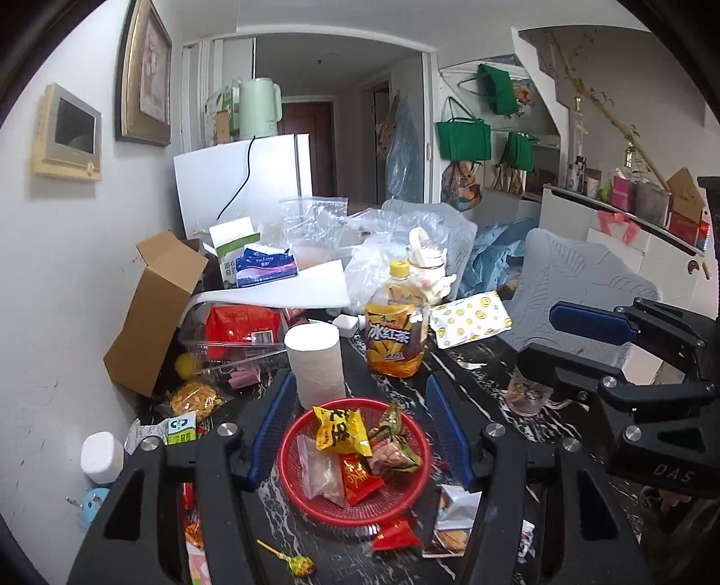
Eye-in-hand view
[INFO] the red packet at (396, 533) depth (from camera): 0.207 metres.
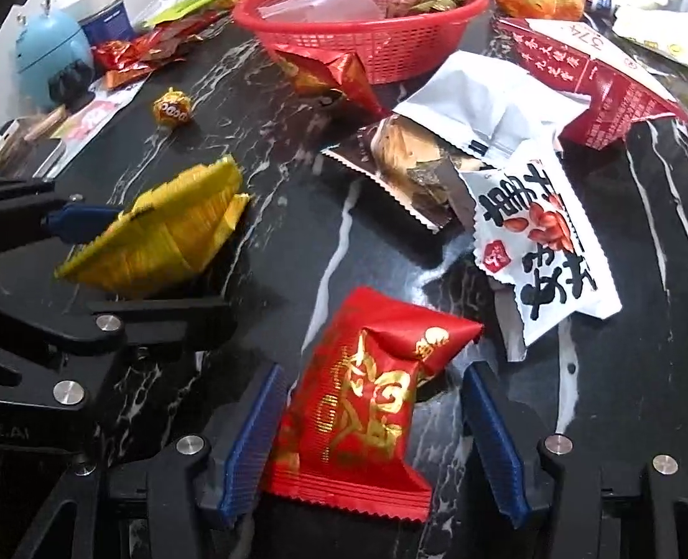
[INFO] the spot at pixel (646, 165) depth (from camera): 0.171 metres.
